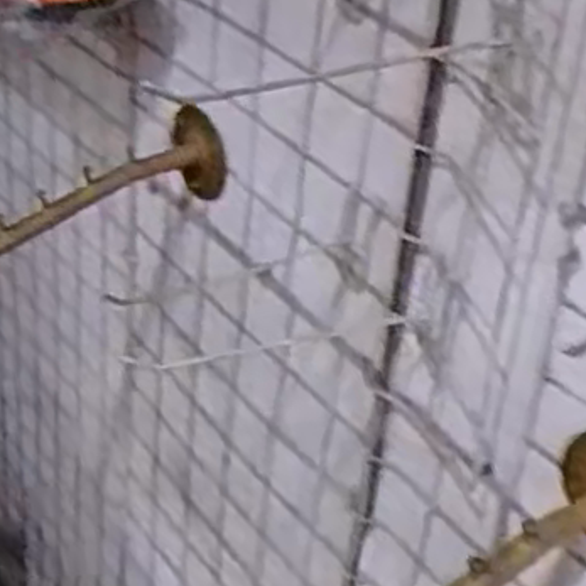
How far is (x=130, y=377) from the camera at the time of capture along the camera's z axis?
3.569 ft

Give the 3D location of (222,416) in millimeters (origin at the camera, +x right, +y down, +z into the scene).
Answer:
(-62, 106, 980)

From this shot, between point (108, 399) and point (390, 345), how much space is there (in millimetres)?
493

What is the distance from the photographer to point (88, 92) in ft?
3.239

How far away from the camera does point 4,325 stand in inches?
55.31

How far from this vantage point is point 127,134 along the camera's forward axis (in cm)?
98.5

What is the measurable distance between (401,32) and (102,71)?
0.385 metres

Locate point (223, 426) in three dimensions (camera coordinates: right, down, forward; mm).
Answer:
(-60, 115, 982)

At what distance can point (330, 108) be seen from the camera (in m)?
0.720

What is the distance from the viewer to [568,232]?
0.593 metres

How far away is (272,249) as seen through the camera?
82.5cm

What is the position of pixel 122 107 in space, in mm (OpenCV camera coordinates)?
(-149, -162, 967)

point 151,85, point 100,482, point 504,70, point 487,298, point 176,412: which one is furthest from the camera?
point 100,482

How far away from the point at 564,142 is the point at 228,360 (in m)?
0.428

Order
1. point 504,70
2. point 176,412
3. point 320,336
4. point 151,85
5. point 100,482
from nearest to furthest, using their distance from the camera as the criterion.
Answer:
1. point 504,70
2. point 320,336
3. point 151,85
4. point 176,412
5. point 100,482

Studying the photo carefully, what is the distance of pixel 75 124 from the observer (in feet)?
3.427

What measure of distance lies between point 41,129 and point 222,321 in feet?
1.060

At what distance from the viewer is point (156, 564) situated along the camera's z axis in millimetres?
1191

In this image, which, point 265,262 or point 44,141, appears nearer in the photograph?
point 265,262

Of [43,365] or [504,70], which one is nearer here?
[504,70]

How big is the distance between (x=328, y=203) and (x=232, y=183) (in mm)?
132

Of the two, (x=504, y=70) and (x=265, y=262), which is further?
(x=265, y=262)

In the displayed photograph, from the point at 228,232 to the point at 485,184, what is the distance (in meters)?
0.297
